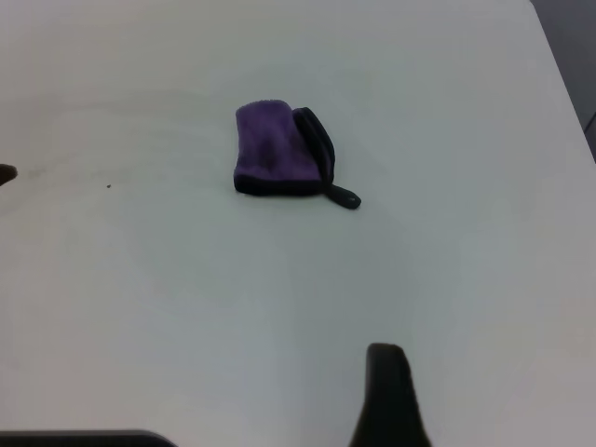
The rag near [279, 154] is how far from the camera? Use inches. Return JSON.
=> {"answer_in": 22.8}
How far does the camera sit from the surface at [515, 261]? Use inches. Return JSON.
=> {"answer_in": 21.2}
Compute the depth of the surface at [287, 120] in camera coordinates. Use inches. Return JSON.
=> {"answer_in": 23.5}
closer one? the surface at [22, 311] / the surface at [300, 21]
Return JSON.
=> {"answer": "surface at [22, 311]"}
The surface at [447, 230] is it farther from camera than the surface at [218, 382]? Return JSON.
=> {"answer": true}
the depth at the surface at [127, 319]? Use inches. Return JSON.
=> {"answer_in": 19.8}
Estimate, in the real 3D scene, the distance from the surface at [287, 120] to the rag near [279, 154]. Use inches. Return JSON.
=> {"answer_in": 1.7}
